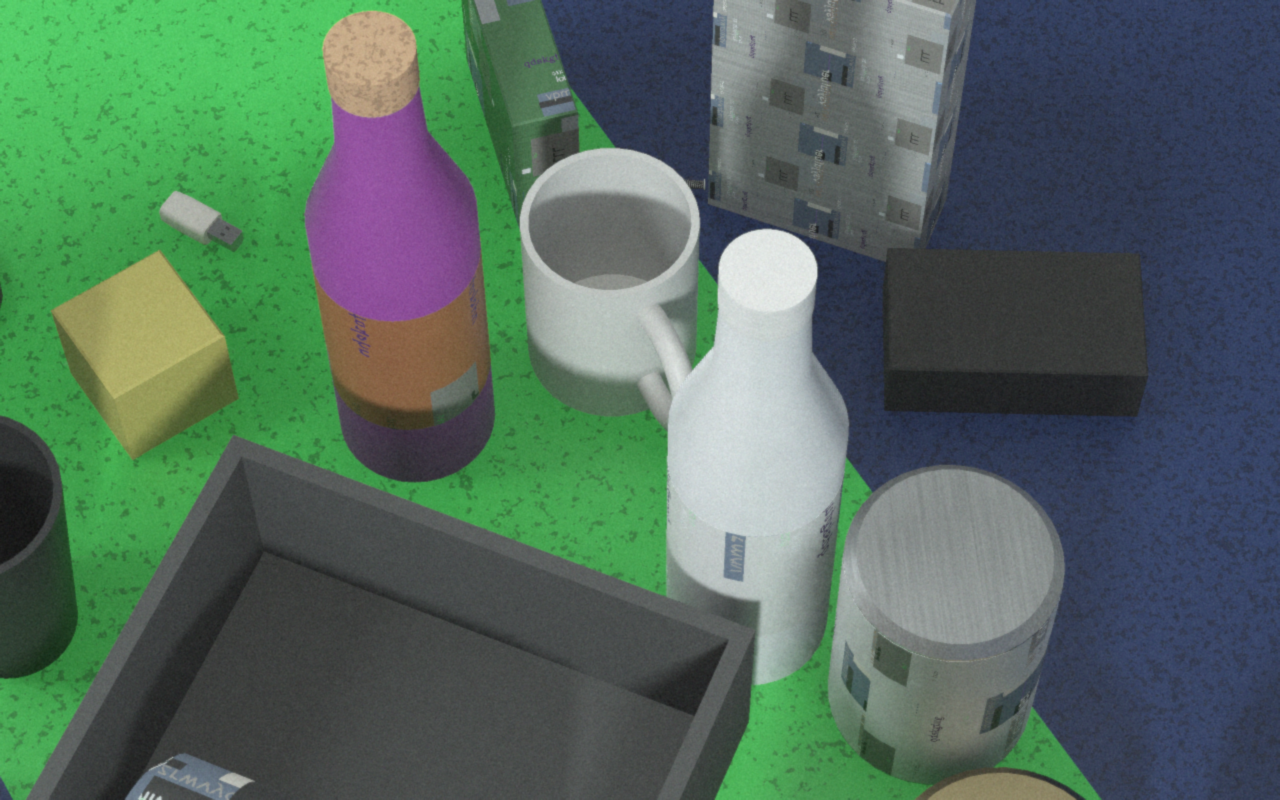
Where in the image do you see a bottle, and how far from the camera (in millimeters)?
(759, 460), 963 millimeters

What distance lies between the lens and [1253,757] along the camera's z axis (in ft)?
3.54

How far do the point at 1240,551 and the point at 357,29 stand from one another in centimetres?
39.7

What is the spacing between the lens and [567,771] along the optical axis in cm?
107.2

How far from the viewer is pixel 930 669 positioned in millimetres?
989

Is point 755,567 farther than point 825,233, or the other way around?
point 825,233

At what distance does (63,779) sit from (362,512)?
0.462 feet

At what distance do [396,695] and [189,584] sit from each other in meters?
0.09

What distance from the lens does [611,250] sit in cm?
116.6

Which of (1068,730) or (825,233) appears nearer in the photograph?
(1068,730)

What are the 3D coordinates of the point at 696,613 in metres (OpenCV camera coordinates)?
(0.019, 0.073, 1.024)

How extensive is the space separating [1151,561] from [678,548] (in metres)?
0.20

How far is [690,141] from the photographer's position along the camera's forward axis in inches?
48.01

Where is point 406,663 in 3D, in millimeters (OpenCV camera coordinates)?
(-86, 97, 1095)

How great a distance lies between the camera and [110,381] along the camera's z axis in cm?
110.5

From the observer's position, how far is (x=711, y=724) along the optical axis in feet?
3.29

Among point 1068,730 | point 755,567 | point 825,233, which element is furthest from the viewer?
point 825,233

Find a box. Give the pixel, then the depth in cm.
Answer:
(1013, 332), 113.4 cm

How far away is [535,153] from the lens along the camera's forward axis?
1155 mm
